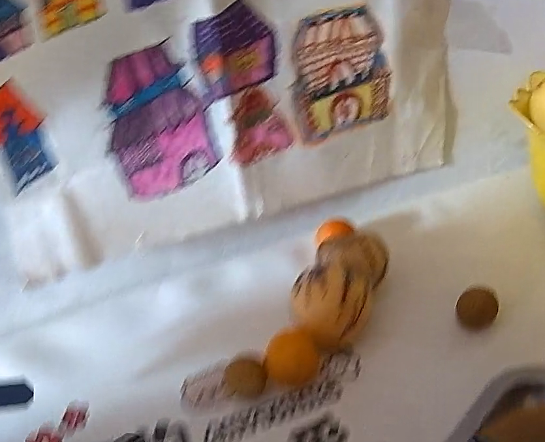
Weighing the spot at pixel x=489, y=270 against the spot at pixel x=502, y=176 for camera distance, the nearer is the spot at pixel x=489, y=270.
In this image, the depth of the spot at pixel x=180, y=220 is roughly 37.2 centimeters.
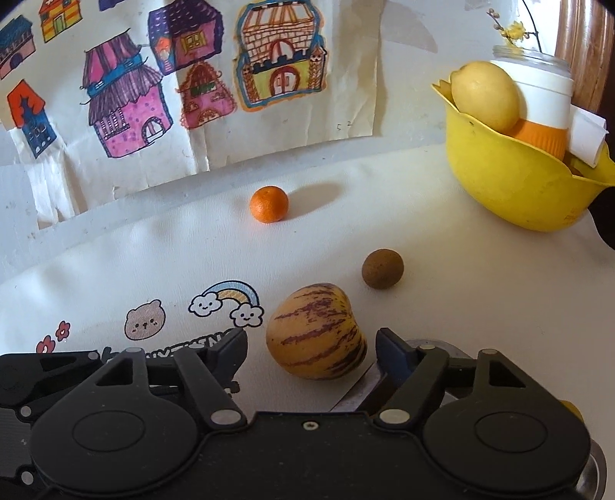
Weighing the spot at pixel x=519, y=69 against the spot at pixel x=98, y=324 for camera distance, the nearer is the spot at pixel x=519, y=69.
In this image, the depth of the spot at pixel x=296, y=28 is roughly 18.0 centimeters.
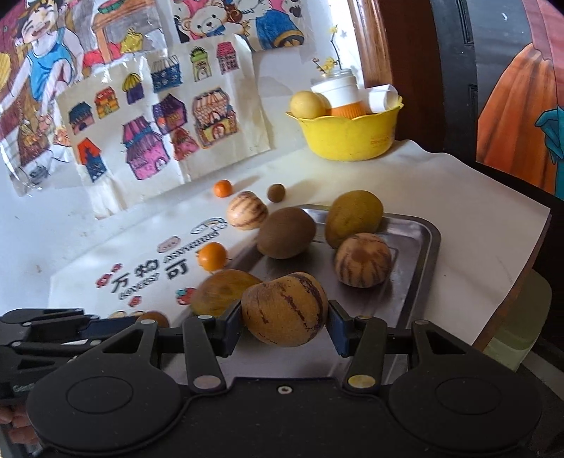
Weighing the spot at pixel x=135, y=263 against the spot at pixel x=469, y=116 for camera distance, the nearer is the spot at pixel x=135, y=263.
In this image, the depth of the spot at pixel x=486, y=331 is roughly 16.5 centimeters.
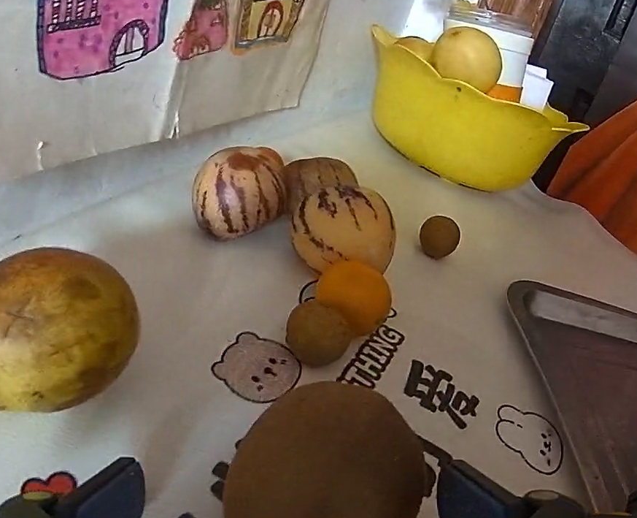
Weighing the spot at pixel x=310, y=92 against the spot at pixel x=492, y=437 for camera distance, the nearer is the spot at pixel x=492, y=437.
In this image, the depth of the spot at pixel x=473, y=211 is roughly 44.5 centimeters.
